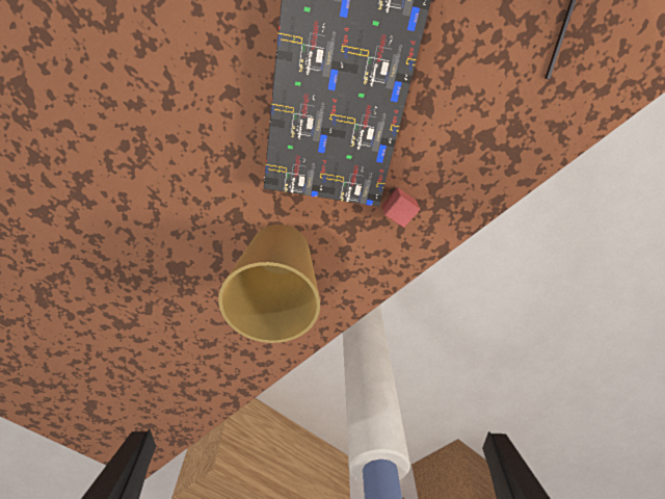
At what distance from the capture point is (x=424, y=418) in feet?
6.593

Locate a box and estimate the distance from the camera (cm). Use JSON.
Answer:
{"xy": [340, 95], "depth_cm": 33.3}

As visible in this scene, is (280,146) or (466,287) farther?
(466,287)

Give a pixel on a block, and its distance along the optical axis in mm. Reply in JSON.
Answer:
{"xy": [400, 207], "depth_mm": 382}

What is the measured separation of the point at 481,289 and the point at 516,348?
15.26 inches

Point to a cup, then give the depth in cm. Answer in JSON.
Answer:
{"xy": [272, 289], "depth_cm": 42.1}

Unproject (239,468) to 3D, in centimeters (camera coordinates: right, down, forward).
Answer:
(-36.8, 86.6, 160.5)

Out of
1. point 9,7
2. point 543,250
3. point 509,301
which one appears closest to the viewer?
point 9,7

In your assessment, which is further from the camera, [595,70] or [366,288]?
[366,288]

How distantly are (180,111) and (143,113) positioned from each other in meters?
0.032

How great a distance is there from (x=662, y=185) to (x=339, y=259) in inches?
59.44

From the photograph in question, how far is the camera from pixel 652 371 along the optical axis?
1.866 m

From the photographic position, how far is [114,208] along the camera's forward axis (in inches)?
15.91

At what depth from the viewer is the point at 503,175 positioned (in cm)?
39.2

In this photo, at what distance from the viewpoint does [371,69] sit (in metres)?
0.324

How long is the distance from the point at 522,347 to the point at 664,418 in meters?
0.968

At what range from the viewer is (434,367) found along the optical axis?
6.013ft

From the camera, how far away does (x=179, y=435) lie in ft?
1.913

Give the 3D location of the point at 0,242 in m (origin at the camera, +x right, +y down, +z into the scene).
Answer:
(-0.346, -0.007, 0.422)

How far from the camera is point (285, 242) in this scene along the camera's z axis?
14.68 inches
